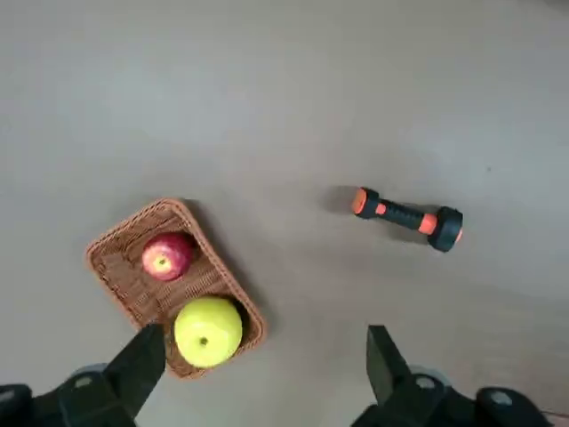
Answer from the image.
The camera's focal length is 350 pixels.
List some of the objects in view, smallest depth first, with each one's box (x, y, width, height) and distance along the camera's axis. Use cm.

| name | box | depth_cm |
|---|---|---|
| black orange flashlight | [352, 188, 111, 65] | 53.5 |
| red apple | [141, 232, 53, 49] | 54.3 |
| green apple | [174, 297, 69, 71] | 54.7 |
| brown wicker basket | [87, 199, 179, 180] | 60.3 |

